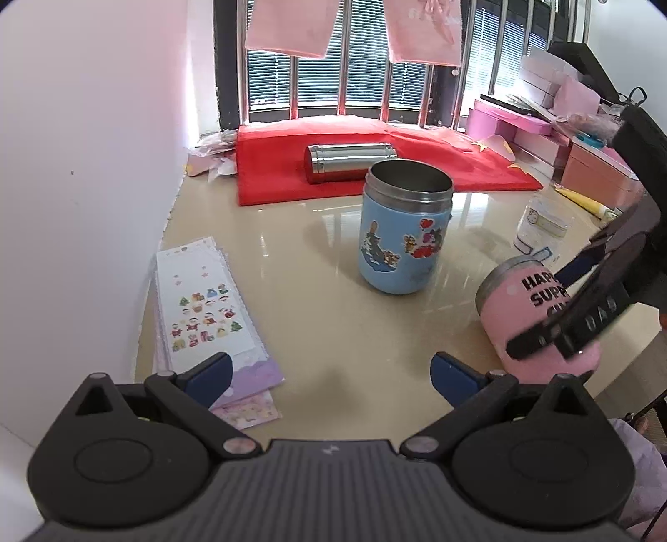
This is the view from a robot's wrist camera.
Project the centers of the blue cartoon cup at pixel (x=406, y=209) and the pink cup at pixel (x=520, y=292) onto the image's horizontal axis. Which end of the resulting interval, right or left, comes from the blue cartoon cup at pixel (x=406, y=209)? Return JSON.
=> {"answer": "left"}
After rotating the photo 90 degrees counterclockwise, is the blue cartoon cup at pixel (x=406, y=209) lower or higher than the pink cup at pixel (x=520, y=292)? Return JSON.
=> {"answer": "lower"}
